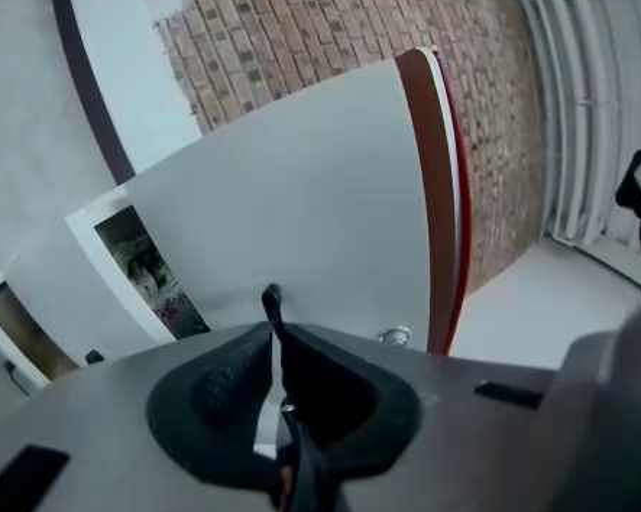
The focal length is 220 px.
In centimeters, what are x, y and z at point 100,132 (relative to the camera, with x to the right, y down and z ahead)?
(-73.1, -39.5, 42.3)

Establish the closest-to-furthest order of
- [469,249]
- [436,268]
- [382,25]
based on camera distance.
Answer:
[469,249], [436,268], [382,25]

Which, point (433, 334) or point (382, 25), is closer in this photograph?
point (433, 334)

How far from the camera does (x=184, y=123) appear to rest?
558mm

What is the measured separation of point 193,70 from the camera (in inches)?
18.95

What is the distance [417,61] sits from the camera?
0.613ft

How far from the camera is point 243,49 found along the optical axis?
1.640 feet

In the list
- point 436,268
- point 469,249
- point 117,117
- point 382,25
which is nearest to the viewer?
point 469,249

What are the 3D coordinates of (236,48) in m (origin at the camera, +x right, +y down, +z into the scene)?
(-0.252, -0.692, 0.490)

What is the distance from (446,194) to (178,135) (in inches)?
30.77

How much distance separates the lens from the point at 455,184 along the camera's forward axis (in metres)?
0.253

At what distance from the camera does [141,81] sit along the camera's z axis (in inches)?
16.45

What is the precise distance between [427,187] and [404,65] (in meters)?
0.168

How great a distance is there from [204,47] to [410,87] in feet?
2.384

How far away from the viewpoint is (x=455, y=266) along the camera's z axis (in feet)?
1.051

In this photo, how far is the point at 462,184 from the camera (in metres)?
0.252

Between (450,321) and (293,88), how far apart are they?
0.798m

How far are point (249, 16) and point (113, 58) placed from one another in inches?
19.94

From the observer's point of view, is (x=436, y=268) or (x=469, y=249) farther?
(x=436, y=268)

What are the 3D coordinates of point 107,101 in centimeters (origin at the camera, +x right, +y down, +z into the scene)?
(-68.7, -49.1, 38.7)

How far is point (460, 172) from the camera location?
24.4 cm

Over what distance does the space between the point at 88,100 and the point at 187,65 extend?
38.1 centimetres
